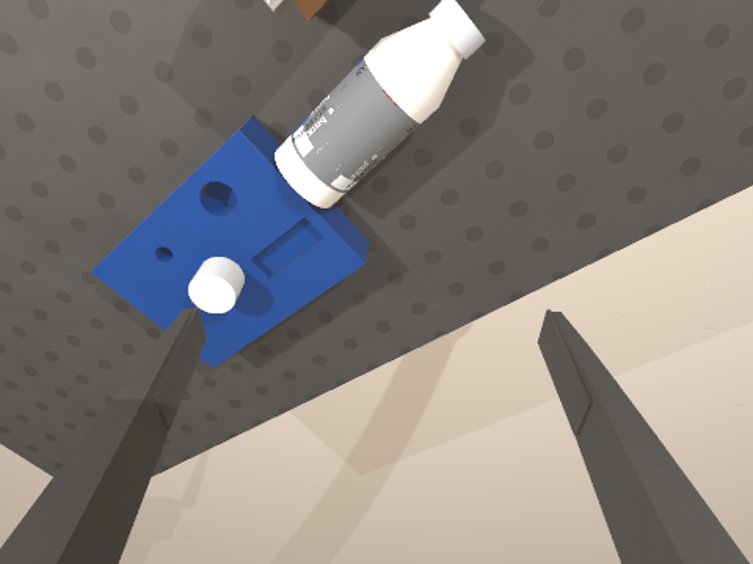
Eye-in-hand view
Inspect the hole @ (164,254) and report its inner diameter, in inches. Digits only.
0.5
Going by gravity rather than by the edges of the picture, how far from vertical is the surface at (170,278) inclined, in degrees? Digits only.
90
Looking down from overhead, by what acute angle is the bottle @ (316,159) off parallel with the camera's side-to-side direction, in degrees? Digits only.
44
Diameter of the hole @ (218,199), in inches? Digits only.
0.9
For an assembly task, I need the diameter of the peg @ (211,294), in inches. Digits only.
1.2
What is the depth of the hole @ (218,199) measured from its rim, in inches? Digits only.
0.6
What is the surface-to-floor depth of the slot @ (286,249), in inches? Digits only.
0.3
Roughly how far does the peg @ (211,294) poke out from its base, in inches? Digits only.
0.9
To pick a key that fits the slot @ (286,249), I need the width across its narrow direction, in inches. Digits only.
0.7
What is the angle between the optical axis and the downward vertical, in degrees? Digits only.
33
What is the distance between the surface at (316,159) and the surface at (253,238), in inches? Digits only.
3.0
